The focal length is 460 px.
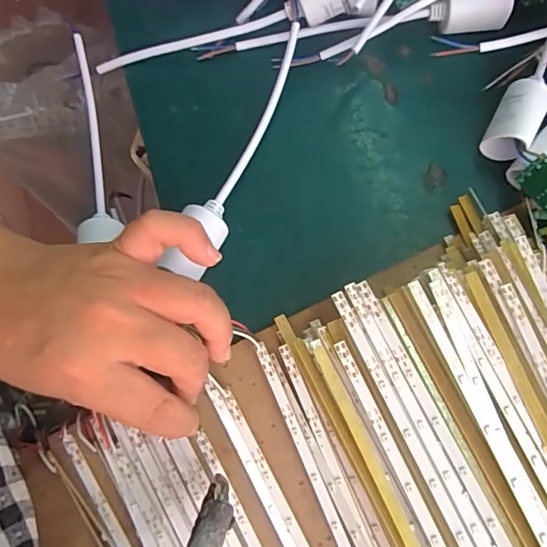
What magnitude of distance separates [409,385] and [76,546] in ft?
0.61

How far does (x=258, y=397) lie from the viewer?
0.25 m

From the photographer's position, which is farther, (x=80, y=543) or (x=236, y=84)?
(x=236, y=84)

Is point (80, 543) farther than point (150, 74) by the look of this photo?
No

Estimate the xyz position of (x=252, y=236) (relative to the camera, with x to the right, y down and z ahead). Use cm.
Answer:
(-1.2, -2.1, 28.4)

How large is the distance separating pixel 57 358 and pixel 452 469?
179 millimetres

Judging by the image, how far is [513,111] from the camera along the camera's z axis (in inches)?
10.71

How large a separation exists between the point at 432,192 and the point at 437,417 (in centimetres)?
14.8

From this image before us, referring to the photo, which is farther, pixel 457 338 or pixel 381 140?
pixel 381 140

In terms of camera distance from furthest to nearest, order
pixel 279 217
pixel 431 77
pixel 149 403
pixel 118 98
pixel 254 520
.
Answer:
pixel 118 98, pixel 431 77, pixel 279 217, pixel 254 520, pixel 149 403

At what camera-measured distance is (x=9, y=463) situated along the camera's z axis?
0.21 metres

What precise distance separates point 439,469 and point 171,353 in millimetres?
134

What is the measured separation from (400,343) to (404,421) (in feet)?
0.12

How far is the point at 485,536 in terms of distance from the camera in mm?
190

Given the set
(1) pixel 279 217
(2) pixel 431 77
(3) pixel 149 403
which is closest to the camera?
(3) pixel 149 403

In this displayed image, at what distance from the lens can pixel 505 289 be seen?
0.735ft

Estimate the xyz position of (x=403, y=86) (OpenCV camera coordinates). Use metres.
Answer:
(0.090, -0.126, 0.318)

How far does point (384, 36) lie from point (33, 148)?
354 mm

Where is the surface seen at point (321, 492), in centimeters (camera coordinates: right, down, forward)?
(2.5, 11.3, 22.5)

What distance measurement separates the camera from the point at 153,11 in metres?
0.39

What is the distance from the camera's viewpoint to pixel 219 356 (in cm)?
23.6

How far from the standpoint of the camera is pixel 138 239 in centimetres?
21.2

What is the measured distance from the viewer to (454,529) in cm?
19.4
